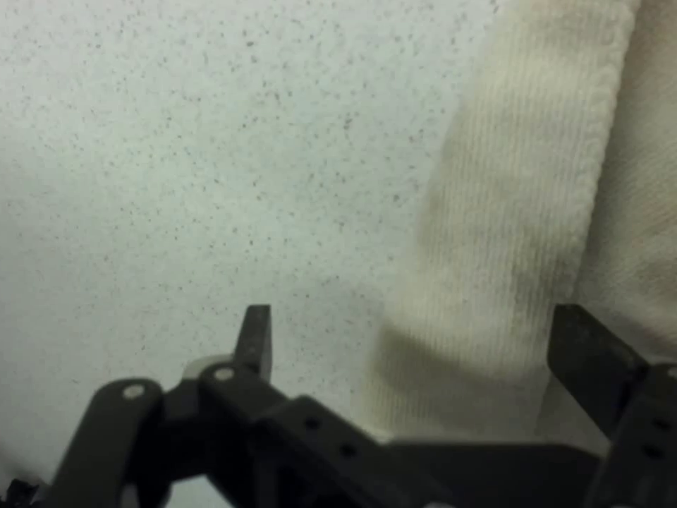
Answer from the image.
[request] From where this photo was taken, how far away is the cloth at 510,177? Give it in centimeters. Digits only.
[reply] 16.3
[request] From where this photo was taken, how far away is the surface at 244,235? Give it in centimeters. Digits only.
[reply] 24.0
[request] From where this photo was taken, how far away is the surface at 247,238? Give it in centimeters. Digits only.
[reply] 24.0
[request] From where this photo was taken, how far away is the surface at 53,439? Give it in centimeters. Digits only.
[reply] 41.7
